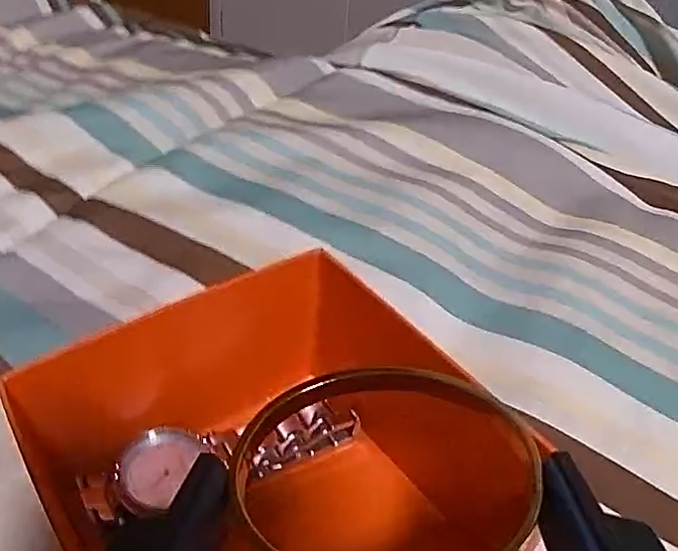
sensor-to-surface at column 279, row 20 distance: 145.1 centimeters
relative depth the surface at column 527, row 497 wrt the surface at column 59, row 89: -26.5 centimeters
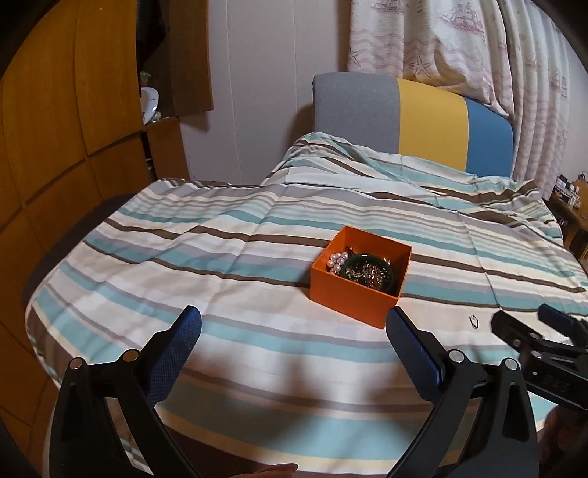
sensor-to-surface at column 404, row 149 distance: 85.3 centimeters
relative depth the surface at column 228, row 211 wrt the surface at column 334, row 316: 15.5 centimeters
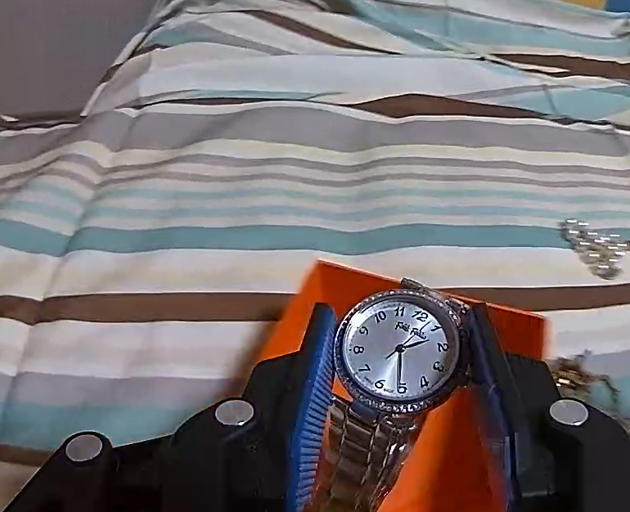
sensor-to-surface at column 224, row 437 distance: 8.0 centimeters
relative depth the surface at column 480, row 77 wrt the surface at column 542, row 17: -31.0 centimeters
